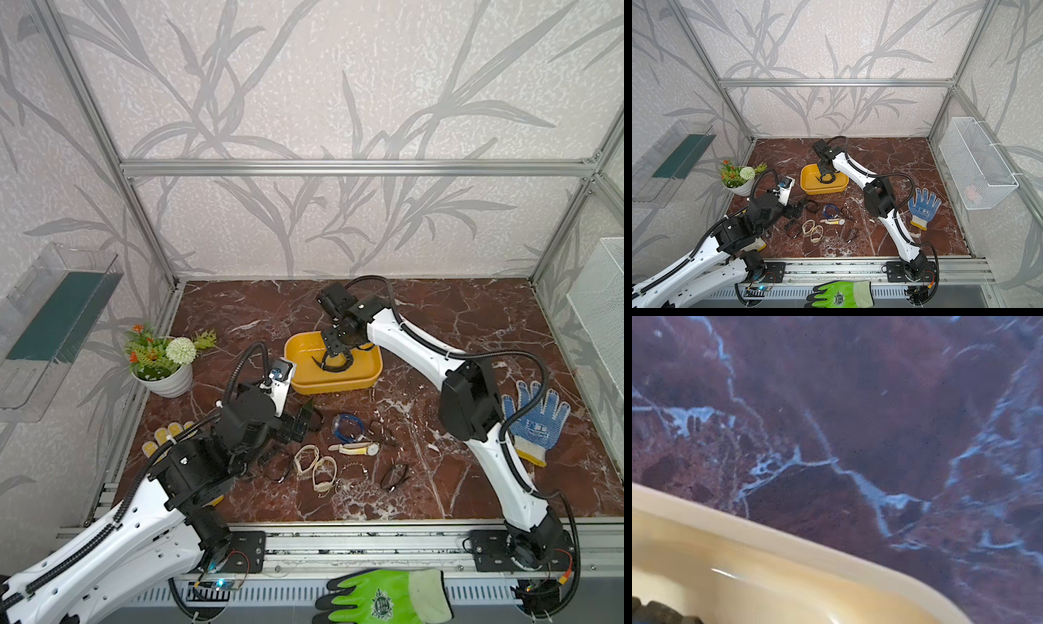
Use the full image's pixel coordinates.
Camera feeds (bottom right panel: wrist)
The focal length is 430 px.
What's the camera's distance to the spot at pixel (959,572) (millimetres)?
209 millimetres
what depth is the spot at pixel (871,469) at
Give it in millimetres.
197 millimetres
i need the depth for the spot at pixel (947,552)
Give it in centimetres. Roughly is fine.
21 centimetres
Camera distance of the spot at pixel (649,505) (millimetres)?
99 millimetres
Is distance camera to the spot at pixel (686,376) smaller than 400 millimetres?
yes
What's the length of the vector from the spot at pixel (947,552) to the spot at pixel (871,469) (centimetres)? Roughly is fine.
5 centimetres
